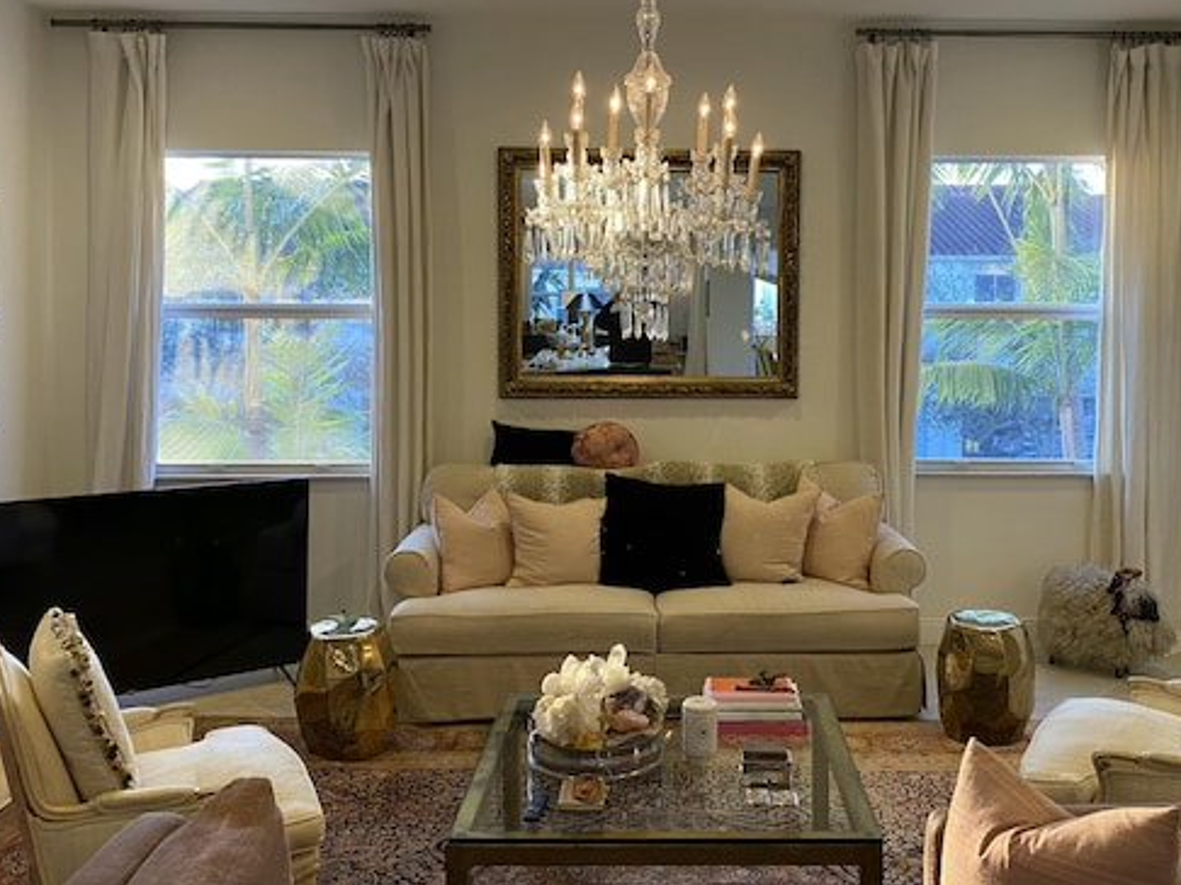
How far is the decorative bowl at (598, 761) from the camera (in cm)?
286.1
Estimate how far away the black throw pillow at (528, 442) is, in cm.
497.3
